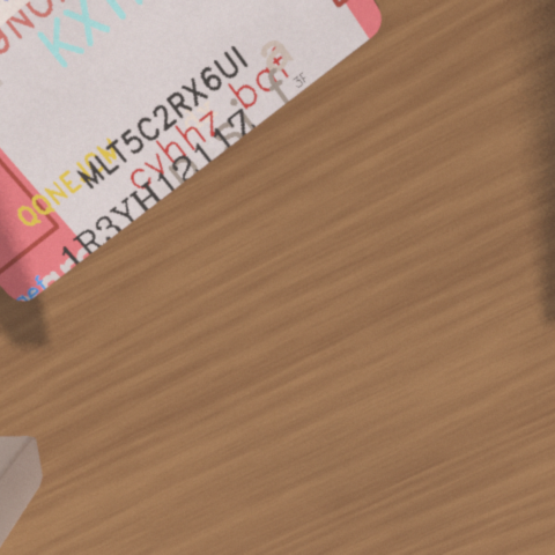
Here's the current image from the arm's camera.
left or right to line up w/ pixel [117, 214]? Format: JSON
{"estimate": "left"}
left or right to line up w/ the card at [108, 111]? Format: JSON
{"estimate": "left"}
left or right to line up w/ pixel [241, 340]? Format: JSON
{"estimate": "left"}
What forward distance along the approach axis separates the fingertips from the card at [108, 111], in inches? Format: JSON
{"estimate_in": 0.8}
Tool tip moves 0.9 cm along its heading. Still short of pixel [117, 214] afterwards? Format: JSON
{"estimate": true}
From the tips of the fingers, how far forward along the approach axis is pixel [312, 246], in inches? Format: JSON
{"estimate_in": 0.8}
